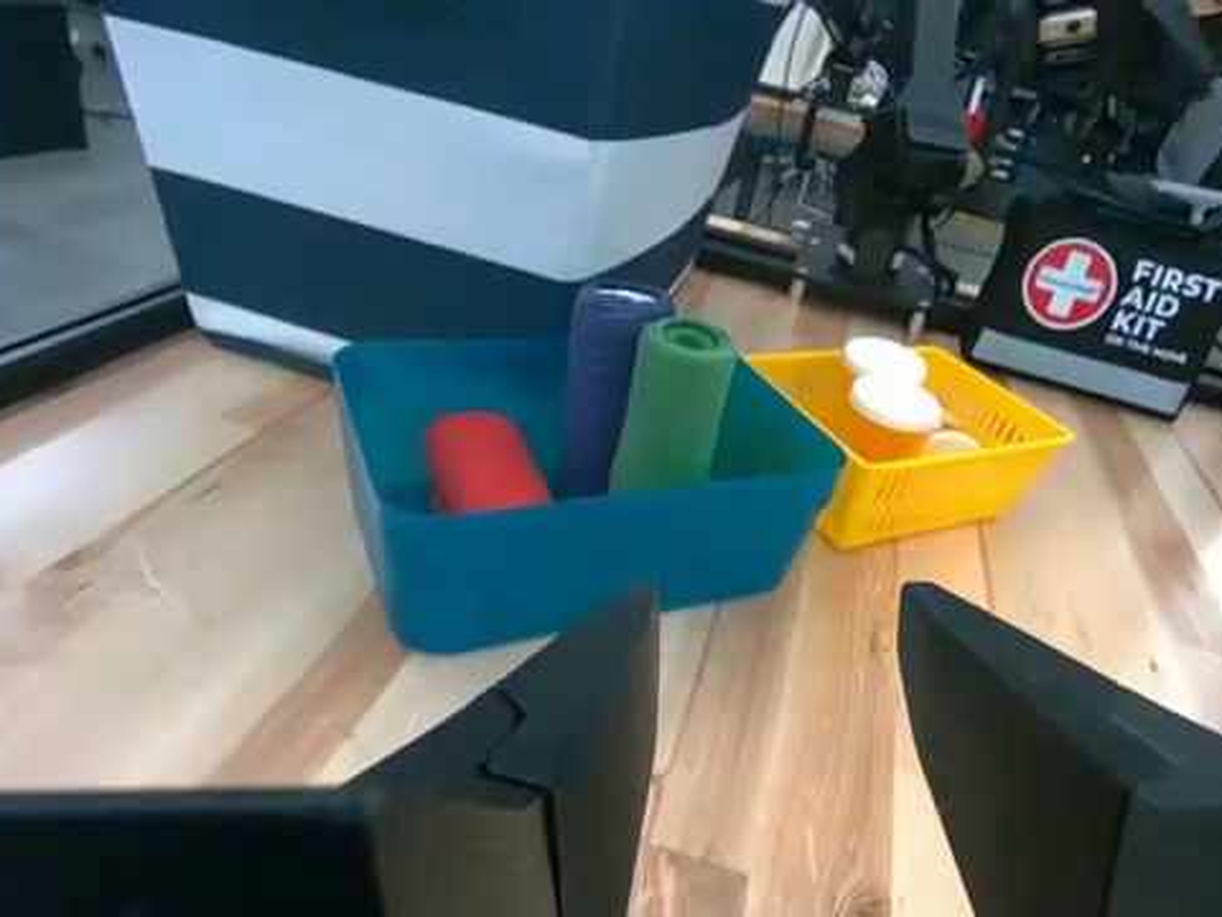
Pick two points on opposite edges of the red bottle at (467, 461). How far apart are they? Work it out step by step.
Real size ≈ 4.1 cm
Edge pixels: (429, 466), (530, 455)
Size in pixels = √((530 - 429)² + (466 - 455)²) = 102 px
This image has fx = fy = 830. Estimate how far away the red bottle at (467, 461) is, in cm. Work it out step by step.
Depth = focal length × real size / size in pixels = 830 × 4.1 / 102 = 33.4 cm
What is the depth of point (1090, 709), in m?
0.070
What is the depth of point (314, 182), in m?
0.381
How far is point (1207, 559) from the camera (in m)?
0.475
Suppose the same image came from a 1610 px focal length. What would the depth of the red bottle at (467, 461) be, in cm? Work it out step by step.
Depth = focal length × real size / size in pixels = 1610 × 4.1 / 102 = 64.7 cm
